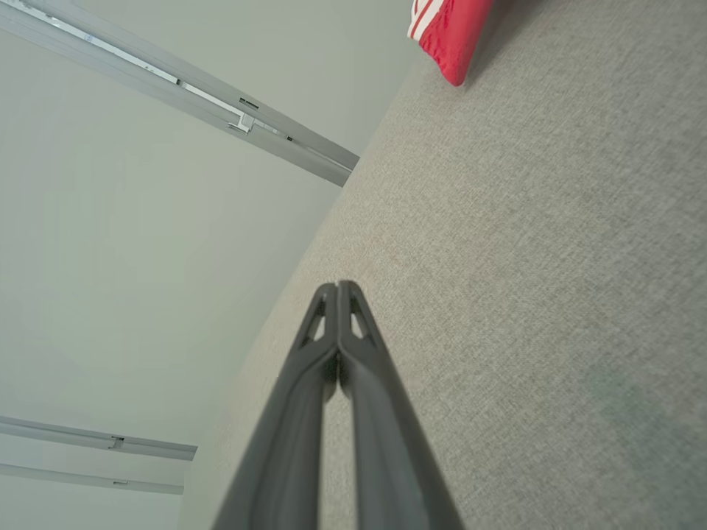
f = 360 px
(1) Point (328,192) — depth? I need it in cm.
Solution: 76.5
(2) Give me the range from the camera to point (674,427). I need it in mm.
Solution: 114
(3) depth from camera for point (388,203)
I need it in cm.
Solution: 30.2
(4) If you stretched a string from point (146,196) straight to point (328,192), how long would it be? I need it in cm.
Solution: 36.4
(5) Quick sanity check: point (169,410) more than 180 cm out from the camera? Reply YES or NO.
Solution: NO
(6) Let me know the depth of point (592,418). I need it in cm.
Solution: 13.3
